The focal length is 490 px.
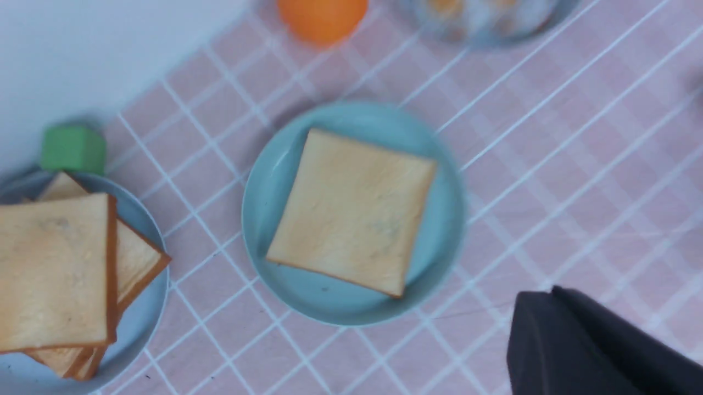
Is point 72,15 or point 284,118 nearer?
point 72,15

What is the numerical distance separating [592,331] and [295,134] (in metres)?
0.369

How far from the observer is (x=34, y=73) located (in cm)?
36.4

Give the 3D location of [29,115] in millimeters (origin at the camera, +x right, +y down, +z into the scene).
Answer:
(-259, -70, 397)

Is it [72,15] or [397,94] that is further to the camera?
[397,94]

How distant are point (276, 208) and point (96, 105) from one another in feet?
0.598

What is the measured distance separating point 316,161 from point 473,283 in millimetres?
168

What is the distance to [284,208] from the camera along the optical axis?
0.406 m

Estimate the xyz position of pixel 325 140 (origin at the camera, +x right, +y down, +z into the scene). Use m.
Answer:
(-0.025, -0.053, 0.412)

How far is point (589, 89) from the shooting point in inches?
17.87

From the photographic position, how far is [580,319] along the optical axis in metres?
0.102

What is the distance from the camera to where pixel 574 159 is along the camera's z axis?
44.2 cm

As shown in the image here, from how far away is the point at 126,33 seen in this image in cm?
39.0

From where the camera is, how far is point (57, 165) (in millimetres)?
417

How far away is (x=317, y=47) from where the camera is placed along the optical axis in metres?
0.469

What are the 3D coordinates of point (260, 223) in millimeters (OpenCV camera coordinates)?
(-83, 17, 436)

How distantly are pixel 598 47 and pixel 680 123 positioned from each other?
0.326ft

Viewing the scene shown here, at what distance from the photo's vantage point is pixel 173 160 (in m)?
0.457

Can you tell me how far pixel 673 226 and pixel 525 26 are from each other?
0.220 meters

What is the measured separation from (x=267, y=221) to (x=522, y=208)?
8.81 inches
